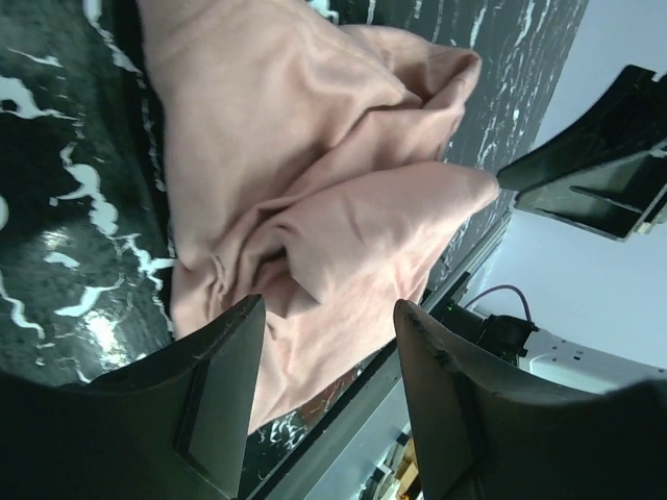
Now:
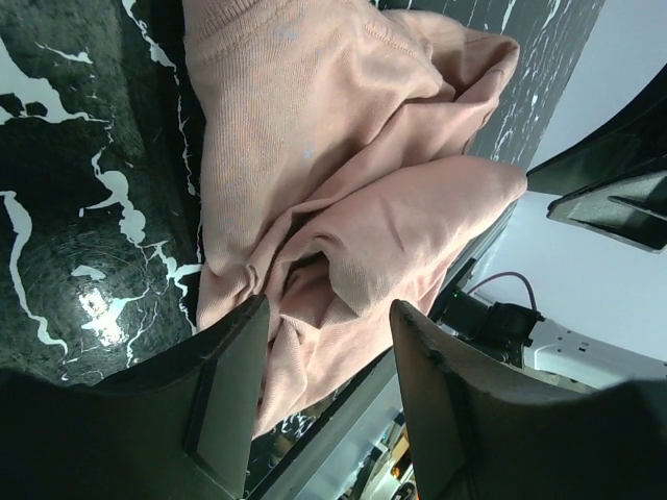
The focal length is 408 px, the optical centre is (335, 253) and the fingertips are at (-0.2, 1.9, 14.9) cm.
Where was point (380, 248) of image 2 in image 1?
[339, 240]
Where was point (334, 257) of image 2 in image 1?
[292, 247]
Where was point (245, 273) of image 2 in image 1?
[213, 265]
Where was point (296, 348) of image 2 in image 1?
[268, 342]
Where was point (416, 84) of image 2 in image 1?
[374, 91]
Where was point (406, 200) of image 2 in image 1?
[369, 198]
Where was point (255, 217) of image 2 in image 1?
[219, 210]
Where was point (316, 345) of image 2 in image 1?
[294, 344]
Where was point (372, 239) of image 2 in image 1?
[331, 231]
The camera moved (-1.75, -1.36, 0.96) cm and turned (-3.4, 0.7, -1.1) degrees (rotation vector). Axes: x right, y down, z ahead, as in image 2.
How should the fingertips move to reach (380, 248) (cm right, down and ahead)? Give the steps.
In image 1: (339, 240)
Lens distortion: small
Without the rotation = (339, 240) rotated by (3.4, -0.7, 1.1) degrees = (335, 216)
Disparity in x = 335 - 380 = -45 px
Pixels from centre = 335 - 335 = 0 px
Depth = (focal length * move right - pixels from centre * move ahead) / disparity = (408 * (-1.75) - 0 * 0.96) / (-45) = (-714 - 0) / (-45) = -714 / (-45) = 15.9 cm
Right of the camera = (x - centre x) * depth / focal length = (380 - 335) * 15.9 / 408 = 1.8 cm
Down from the camera = (y - centre y) * depth / focal length = (248 - 253) * 15.9 / 408 = -0.2 cm
Offset = (right, down, depth) - fingertips = (1.8, -0.2, 15.9) - (-0.2, 1.9, 14.9) = (2.0, -2.1, 1.0) cm
Would closing now pinch that exact spot? no
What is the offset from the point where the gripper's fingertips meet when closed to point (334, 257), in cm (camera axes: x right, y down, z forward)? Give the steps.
In image 1: (292, 247)
Lens distortion: small
Without the rotation = (292, 247) rotated by (3.4, -0.7, 1.1) degrees = (287, 222)
Disparity in x = 287 - 334 = -47 px
Pixels from centre = 287 - 335 = -48 px
Depth = (focal length * move right - pixels from centre * move ahead) / disparity = (408 * (-1.75) - (-48) * 0.96) / (-47) = (-714 - (-46.08)) / (-47) = -667.92 / (-47) = 14.2 cm
Right of the camera = (x - centre x) * depth / focal length = (334 - 335) * 14.2 / 408 = 0.0 cm
Down from the camera = (y - centre y) * depth / focal length = (257 - 253) * 14.2 / 408 = 0.1 cm
Offset = (right, down, depth) - fingertips = (0.0, 0.1, 14.2) - (-0.2, 1.9, 14.9) = (0.2, -1.8, -0.7) cm
Would closing now pinch that exact spot? maybe
